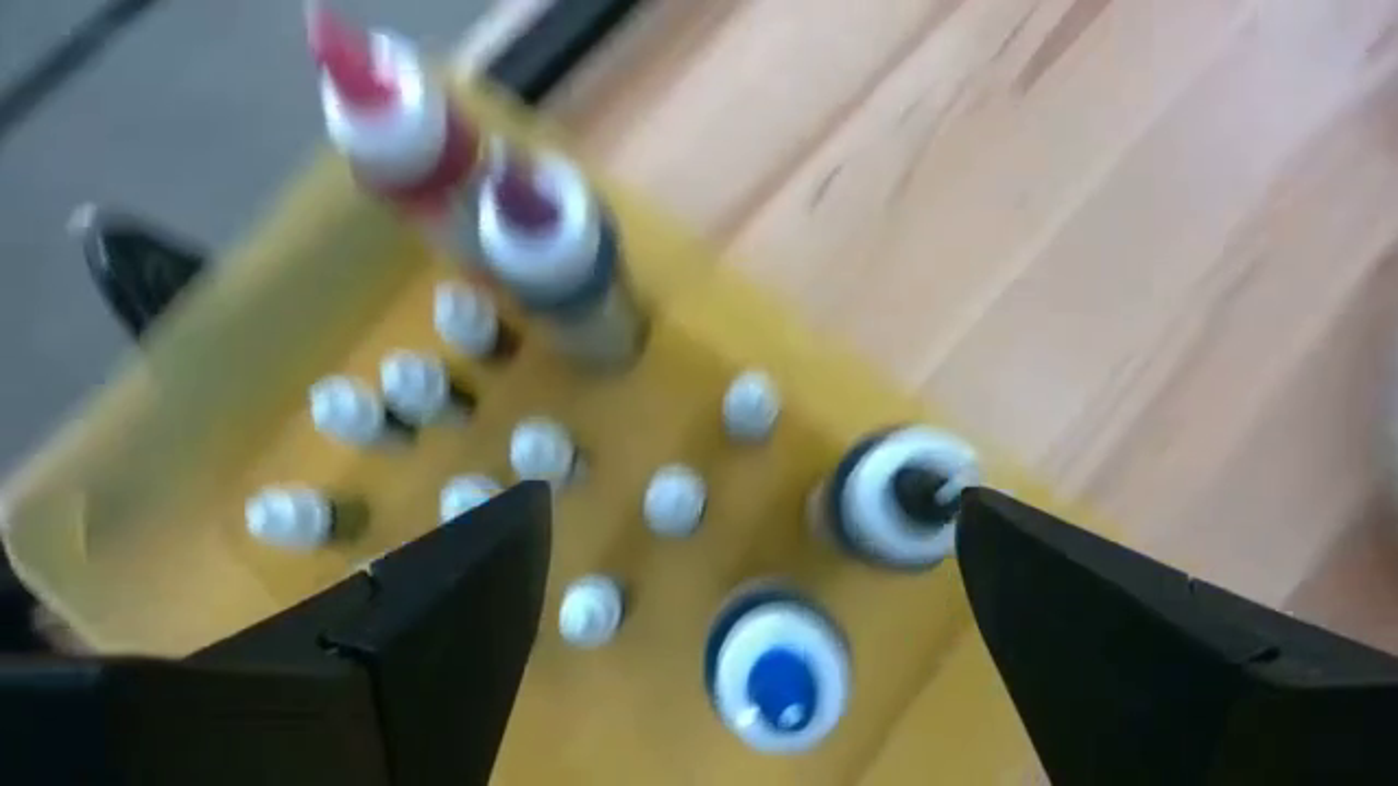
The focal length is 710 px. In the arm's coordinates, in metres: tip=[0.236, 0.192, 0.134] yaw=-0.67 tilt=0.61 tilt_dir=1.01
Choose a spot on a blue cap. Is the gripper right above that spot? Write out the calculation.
Blue cap: pixel (778, 669)
Spot straight below the gripper: (766, 558)
Offset right in the picture ≈ 0.003 m
Offset up in the picture ≈ -0.026 m
Picture right, in the arm's axes = (cos(yaw), sin(yaw)) = (cos(-0.67), sin(-0.67)) = (0.784, -0.621)
Picture up, in the arm's axes = (-sin(yaw), cos(yaw)) = (0.621, 0.784)
Move = offset right * picture right + offset up * picture up = 0.003 * (0.784, -0.621) + (-0.026) * (0.621, 0.784) = (-0.014, -0.022) m
Target = tip + move = (0.236, 0.192) + (-0.014, -0.022) = (0.222, 0.170) m
Length of the move = sqrt((-0.014)^2 + (-0.022)^2) = 0.026 m
Lined up (within 0.02 m)? 0.026 >= 0.02, so no
